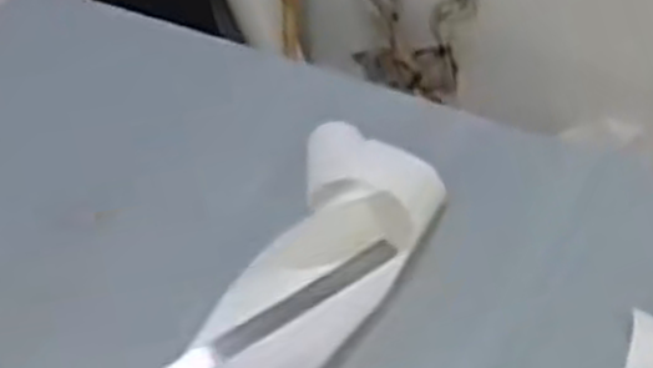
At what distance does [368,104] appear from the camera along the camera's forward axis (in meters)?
1.23

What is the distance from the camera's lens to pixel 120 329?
3.521ft

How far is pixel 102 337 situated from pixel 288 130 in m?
0.33

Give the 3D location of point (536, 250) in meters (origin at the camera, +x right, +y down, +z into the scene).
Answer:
(0.220, 0.070, 1.032)

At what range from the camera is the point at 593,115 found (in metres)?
2.16

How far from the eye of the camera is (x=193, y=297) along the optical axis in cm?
110.2

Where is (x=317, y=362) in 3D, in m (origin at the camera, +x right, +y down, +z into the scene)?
(-0.007, 0.163, 0.924)

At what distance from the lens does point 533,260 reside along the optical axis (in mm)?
1021

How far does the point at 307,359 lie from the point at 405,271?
0.515 feet

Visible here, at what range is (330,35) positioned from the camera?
2153 millimetres

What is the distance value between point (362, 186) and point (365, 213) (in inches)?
1.16

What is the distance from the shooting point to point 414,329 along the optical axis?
0.95 metres

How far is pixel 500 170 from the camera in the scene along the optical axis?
43.86 inches

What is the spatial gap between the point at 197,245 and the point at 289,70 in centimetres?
27.9

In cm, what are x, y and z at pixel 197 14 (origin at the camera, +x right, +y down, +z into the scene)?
(-26.1, -35.2, 214.9)

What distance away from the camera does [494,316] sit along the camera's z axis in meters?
0.96
